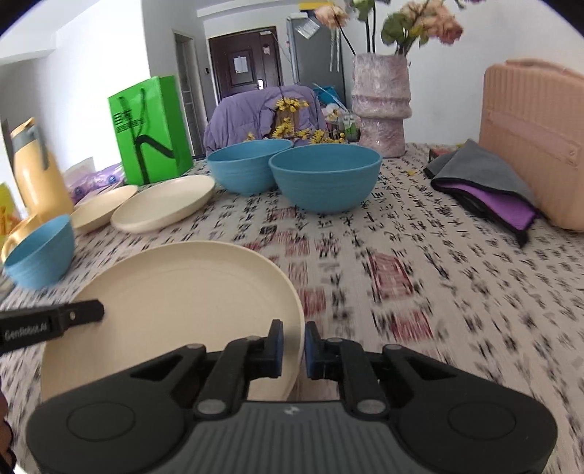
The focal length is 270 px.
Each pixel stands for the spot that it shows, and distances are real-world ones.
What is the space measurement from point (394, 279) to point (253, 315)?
14.1 centimetres

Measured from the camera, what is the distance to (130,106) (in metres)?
0.51

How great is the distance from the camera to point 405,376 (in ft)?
0.22

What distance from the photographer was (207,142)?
1225 millimetres

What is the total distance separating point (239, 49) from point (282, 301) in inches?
207.86

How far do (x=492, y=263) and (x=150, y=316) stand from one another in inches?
13.48

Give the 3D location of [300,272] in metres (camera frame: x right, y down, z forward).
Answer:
(0.007, 0.009, 0.271)

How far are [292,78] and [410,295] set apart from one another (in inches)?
196.91

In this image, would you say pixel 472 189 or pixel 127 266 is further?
pixel 472 189

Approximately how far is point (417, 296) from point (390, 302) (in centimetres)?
2.7

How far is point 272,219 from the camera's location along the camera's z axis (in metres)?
0.37

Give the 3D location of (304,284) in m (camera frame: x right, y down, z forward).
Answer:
(0.011, 0.020, 0.255)

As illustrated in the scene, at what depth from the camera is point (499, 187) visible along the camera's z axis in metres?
0.29

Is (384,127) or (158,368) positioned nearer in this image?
(158,368)

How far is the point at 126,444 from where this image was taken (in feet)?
0.12

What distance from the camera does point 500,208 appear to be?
0.945 ft

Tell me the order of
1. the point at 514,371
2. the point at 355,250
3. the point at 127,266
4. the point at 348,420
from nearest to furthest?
1. the point at 348,420
2. the point at 514,371
3. the point at 127,266
4. the point at 355,250

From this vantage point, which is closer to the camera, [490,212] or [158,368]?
[158,368]

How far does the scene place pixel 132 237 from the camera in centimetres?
39.0

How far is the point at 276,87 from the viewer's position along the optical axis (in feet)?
3.67

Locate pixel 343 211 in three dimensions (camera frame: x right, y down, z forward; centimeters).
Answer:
(6.9, -7.1, 36.5)

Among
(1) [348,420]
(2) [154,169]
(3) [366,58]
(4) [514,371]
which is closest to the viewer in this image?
(1) [348,420]

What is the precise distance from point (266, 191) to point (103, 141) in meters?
3.27
